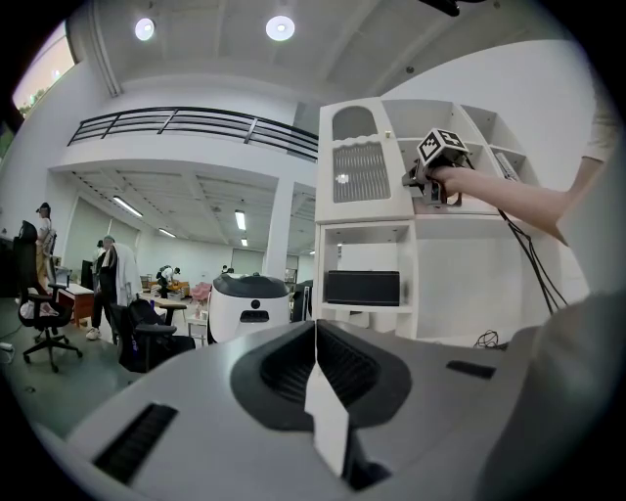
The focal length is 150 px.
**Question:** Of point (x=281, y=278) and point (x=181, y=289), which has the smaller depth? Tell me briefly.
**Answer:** Point (x=281, y=278) is closest.

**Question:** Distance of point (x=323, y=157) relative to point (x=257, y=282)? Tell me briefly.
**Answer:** About 750 mm apart.

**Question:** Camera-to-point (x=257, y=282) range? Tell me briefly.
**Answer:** Its depth is about 853 mm.

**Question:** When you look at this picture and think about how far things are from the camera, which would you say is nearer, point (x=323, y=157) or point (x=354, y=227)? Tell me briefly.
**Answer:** Going with point (x=354, y=227).

